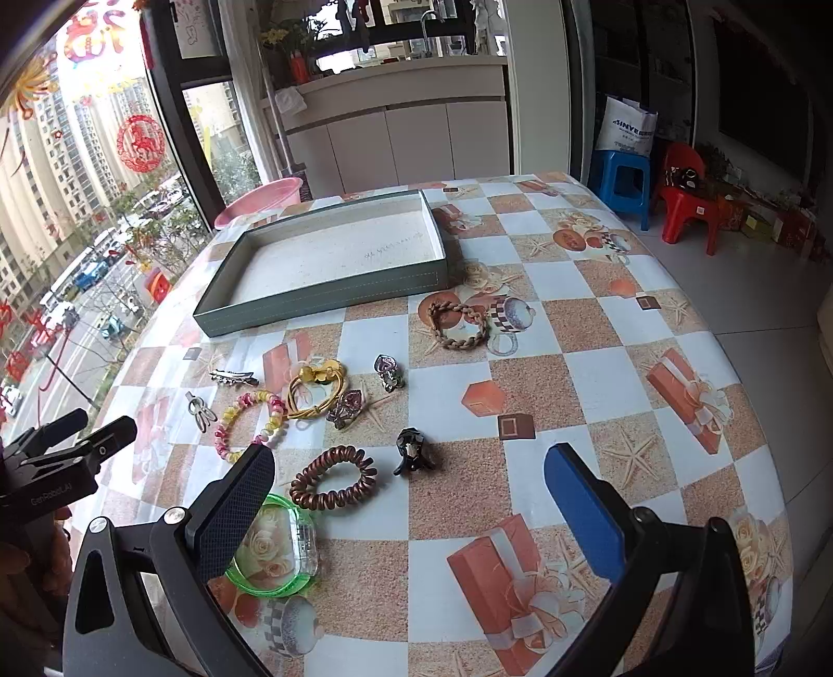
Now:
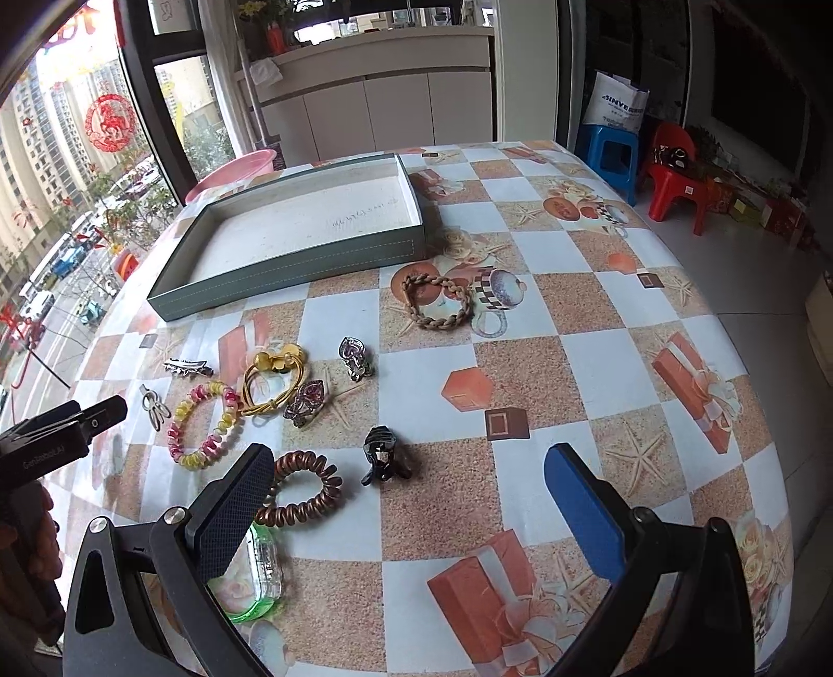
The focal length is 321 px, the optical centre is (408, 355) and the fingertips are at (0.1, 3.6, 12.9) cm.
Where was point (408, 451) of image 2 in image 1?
[433, 448]
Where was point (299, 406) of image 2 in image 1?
[340, 411]
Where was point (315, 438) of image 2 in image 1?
[353, 438]
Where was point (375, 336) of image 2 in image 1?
[405, 354]
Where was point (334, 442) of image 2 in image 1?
[370, 442]
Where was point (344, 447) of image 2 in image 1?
[379, 445]
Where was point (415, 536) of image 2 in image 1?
[437, 519]
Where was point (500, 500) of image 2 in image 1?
[510, 489]
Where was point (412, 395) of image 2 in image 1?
[436, 402]
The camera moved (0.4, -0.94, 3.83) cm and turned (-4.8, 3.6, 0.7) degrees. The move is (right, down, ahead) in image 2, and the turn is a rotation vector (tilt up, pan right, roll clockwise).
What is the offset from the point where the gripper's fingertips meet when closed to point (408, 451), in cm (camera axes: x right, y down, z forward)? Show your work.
In image 1: (433, 448)
Lens distortion: small
Corrected for the turn = (433, 448) rotated by (4.8, -3.6, -0.7) degrees = (413, 419)
Shift in y = 419 − 451 = -32 px
Pixels from centre = 419 − 355 = 64 px
Depth = (focal length × move down − pixels from centre × move ahead) / shift = (321 × (-0.94) − 64 × 3.83) / (-32) = (-301.74 − 245.12) / (-32) = -546.86 / (-32) = 17.1 cm
Right of the camera = (x − centre x) × depth / focal length = (408 − 408) × 17.1 / 321 = 0.0 cm
Down from the camera = (y − centre y) × depth / focal length = (451 − 355) × 17.1 / 321 = 5.1 cm
From the fingertips = (right, down, depth) − fingertips = (0.0, 5.1, 17.1) − (0.1, 3.6, 12.9) = (-0.1, 1.5, 4.2) cm
Between the fingers? no
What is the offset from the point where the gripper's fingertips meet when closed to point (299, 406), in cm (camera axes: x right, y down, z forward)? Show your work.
In image 1: (340, 411)
Lens distortion: too large to triangulate
Depth by eye ≈ 18.9 cm
Right of the camera ≈ -6.7 cm
Down from the camera ≈ 3.1 cm
From the fingertips = (right, down, depth) − fingertips = (-6.7, 3.1, 18.9) − (0.1, 3.6, 12.9) = (-6.8, -0.5, 6.0) cm
Between the fingers? no
